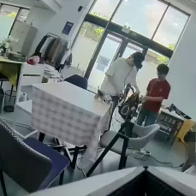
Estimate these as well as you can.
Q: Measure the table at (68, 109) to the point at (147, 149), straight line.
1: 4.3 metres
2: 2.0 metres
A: 2
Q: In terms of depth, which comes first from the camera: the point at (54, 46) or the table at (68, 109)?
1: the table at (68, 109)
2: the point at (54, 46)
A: 1
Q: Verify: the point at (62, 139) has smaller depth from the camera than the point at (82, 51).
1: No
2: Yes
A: 2
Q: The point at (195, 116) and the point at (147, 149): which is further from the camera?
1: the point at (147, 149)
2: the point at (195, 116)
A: 2
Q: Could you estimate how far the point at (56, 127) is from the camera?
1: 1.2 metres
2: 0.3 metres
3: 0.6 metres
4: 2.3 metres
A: 1
